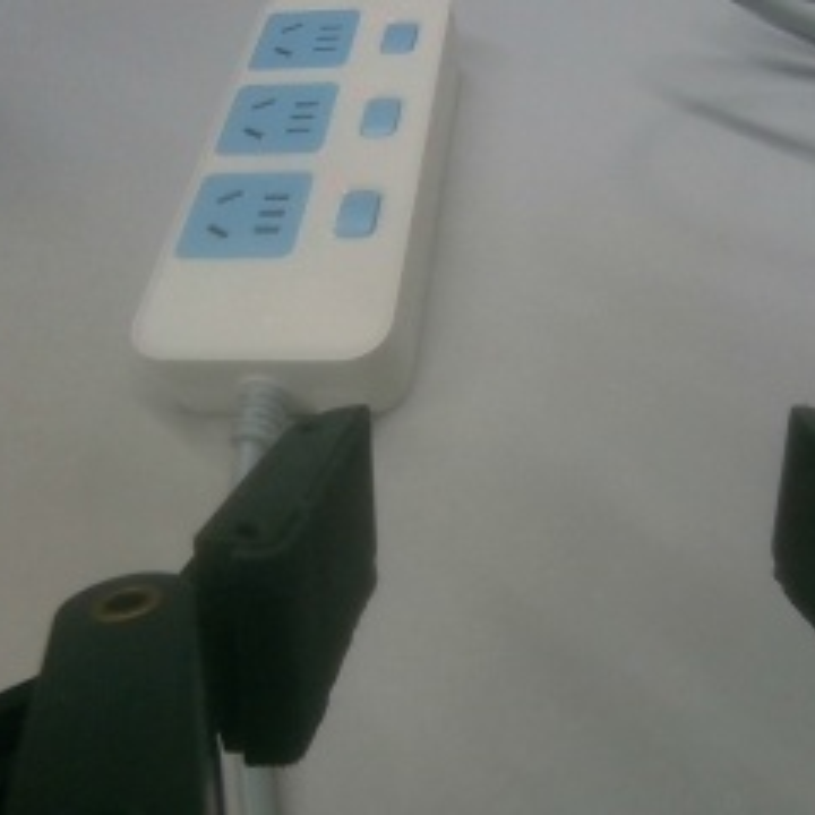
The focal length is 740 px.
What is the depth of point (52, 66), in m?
0.309
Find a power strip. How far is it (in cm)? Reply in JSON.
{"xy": [290, 280], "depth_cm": 19.7}
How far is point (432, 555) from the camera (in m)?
0.185
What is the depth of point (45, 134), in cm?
28.5
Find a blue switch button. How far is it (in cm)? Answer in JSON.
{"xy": [361, 208], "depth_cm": 20.9}
